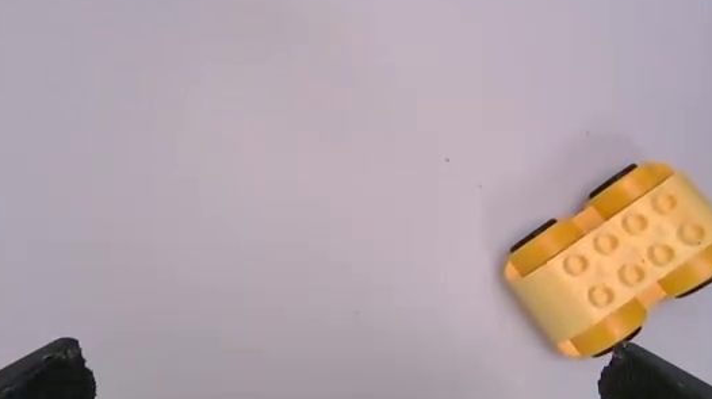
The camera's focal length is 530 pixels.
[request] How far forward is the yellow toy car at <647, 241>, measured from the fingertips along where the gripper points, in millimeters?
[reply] 120 millimeters from the fingertips.
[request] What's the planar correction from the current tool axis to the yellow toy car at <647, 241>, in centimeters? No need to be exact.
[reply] To line the gripper up with the yellow toy car at <647, 241> in its own frame, it should move 13 centimeters to the right and 5 centimeters down.
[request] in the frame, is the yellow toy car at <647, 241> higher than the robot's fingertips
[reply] Yes.
